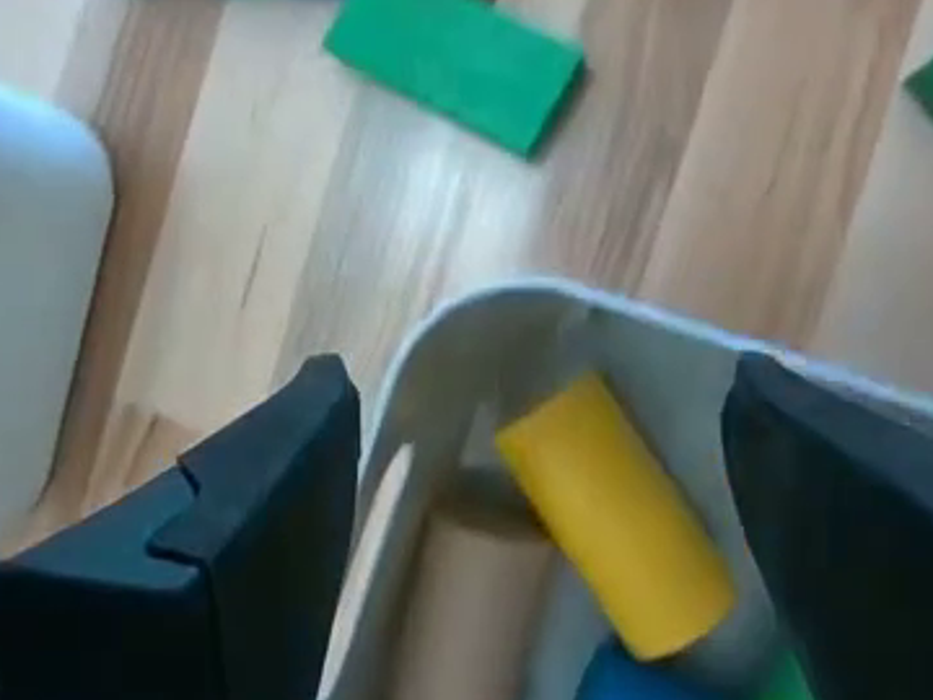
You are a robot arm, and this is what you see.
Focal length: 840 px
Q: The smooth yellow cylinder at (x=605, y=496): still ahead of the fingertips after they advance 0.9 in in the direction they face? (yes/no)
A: Yes.
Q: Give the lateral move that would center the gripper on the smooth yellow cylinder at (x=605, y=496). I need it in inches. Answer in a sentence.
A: The side offset from the fingertips to the smooth yellow cylinder at (x=605, y=496) works out to 0.8 in right.
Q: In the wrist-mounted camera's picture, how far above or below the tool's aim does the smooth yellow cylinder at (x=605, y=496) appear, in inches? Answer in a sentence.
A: In end-effector coordinates, the vertical delta from the gripper's pointing axis to the smooth yellow cylinder at (x=605, y=496) is 2.2 in down.
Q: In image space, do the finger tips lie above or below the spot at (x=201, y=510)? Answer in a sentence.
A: In the image, the finger tips are above the spot at (x=201, y=510).
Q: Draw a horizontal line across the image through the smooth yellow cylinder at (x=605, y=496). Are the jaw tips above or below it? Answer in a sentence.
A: In the image, the jaw tips are above the smooth yellow cylinder at (x=605, y=496).
